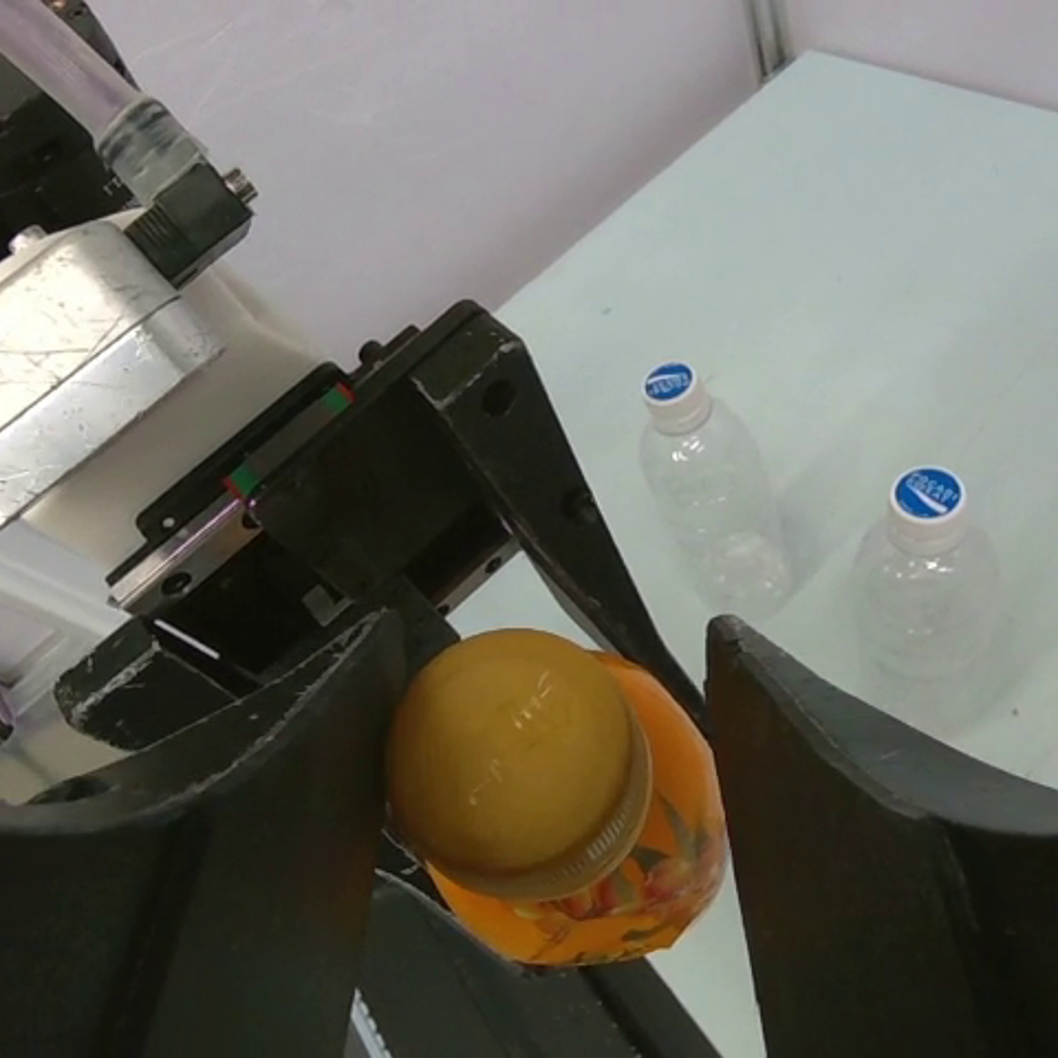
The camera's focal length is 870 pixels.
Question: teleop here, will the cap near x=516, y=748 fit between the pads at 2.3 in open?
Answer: Yes.

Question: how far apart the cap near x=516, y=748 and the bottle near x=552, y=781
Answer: 0.3 in.

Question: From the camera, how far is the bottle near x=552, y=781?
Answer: 4.9 in.

